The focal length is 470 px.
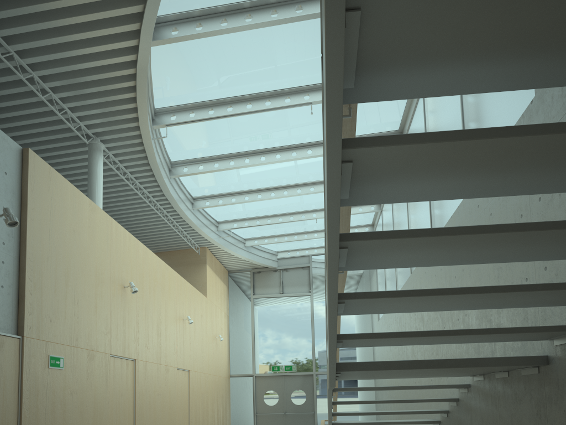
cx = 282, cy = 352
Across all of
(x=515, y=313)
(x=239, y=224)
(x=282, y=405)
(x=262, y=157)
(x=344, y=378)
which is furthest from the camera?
(x=282, y=405)

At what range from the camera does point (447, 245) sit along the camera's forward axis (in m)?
2.15

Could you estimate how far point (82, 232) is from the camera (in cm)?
618

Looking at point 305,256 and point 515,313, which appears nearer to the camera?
point 515,313

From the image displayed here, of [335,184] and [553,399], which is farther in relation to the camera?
[553,399]

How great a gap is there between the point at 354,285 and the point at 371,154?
1406 cm

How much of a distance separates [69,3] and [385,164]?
4745 mm

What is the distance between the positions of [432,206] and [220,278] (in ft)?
29.1

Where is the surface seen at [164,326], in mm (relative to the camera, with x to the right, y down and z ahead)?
(-2333, -522, 9283)

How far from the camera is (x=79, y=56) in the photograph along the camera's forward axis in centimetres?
547

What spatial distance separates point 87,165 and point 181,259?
5080 millimetres

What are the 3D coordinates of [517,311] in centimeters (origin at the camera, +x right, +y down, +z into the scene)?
(192, -34, 385)

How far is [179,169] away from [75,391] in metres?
5.20

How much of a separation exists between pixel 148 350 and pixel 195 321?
3276 mm

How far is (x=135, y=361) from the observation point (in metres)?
7.80

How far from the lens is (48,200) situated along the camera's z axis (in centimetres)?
542

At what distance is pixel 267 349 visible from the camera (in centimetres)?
1551

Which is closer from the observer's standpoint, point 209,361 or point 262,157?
point 262,157

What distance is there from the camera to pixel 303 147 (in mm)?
8875

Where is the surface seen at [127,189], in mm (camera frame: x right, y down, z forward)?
(-2980, -3131, 8992)

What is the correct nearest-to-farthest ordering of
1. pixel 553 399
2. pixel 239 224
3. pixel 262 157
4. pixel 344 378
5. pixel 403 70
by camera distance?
1. pixel 403 70
2. pixel 553 399
3. pixel 344 378
4. pixel 262 157
5. pixel 239 224

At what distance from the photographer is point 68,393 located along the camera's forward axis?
570 cm

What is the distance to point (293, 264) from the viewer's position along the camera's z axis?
1570cm
